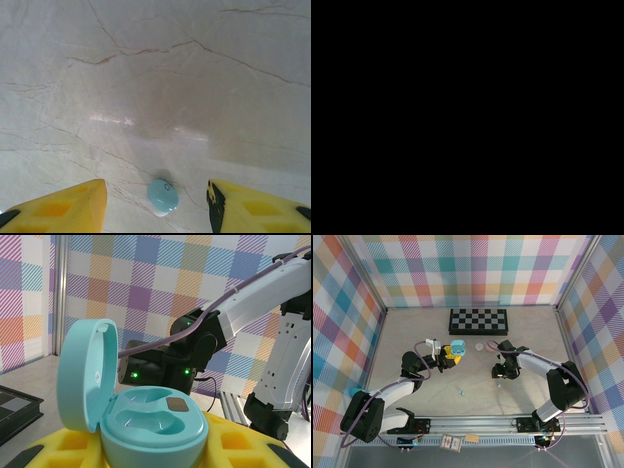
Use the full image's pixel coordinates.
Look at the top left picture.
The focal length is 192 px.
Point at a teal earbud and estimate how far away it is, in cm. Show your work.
Pixel: (162, 196)
Opposite edges: (157, 179), (169, 212)
Apparent span = √((169 - 157)² + (212 - 179)²) = 35 px
Real span ≈ 2.1 cm
Depth = focal length × real span / apparent span = 192 × 2.1 / 35 = 11.5 cm
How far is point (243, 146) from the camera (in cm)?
9.9
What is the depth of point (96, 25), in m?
0.094
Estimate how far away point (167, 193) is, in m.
0.117
